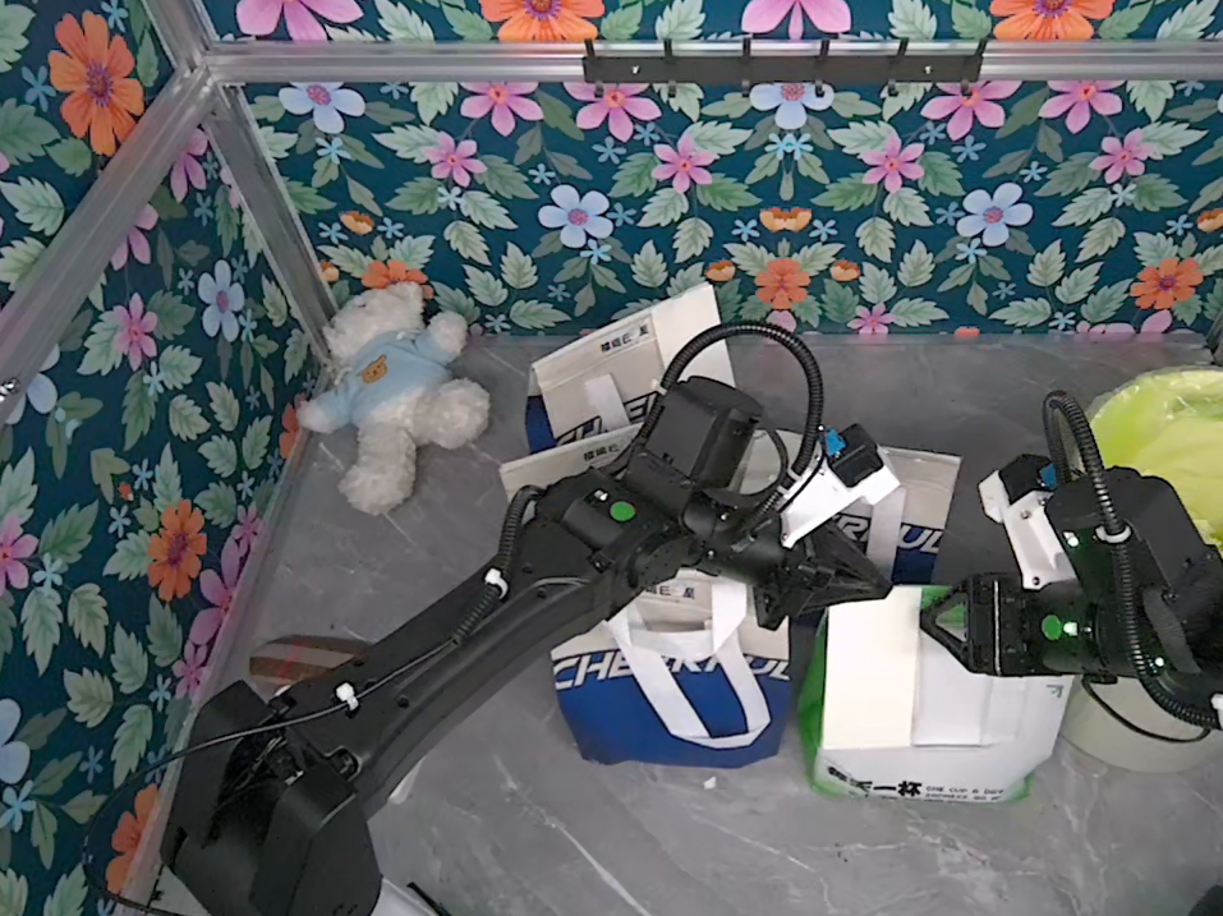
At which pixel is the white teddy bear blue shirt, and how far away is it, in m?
(395, 385), 1.078 m
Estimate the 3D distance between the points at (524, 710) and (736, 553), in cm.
38.6
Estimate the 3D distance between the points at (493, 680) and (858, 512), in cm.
41.3
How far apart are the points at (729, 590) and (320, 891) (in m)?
0.328
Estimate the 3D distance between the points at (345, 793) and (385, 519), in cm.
67.6
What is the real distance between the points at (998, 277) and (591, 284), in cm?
52.1
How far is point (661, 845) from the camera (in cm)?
84.0
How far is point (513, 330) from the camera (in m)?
1.257
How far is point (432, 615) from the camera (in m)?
0.505
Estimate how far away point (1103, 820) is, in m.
0.851
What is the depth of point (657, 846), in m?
0.840
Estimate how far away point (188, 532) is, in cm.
97.0
